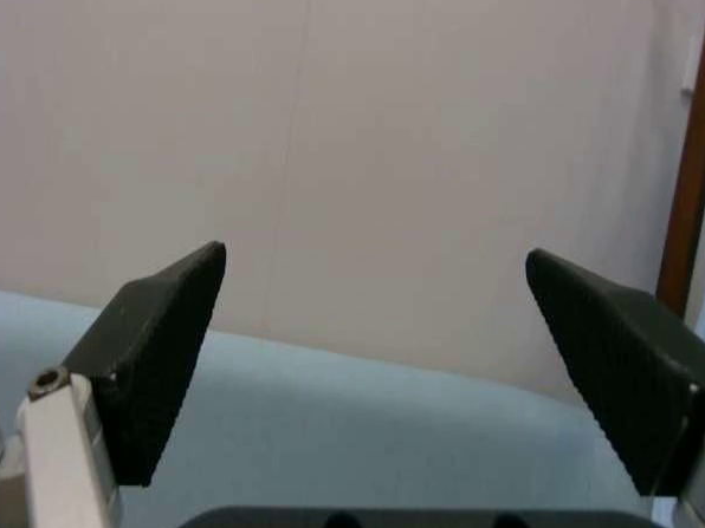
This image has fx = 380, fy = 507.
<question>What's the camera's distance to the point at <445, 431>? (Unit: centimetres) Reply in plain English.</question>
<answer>The point at <445, 431> has a depth from the camera of 66.7 cm.</answer>
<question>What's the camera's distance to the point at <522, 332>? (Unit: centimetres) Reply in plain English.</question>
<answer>The point at <522, 332> has a depth from the camera of 80.1 cm.</answer>
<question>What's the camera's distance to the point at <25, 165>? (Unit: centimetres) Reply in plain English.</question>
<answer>The point at <25, 165> has a depth from the camera of 52.5 cm.</answer>
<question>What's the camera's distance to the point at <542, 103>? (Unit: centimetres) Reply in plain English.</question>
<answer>The point at <542, 103> has a depth from the camera of 79.5 cm.</answer>
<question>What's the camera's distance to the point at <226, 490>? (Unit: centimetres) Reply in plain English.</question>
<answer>The point at <226, 490> has a depth from the camera of 54.7 cm.</answer>
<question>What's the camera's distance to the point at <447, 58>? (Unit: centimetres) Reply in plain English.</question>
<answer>The point at <447, 58> has a depth from the camera of 69.4 cm.</answer>
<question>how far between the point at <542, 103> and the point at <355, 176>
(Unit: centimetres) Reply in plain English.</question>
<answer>The point at <542, 103> and the point at <355, 176> are 43.0 cm apart.</answer>
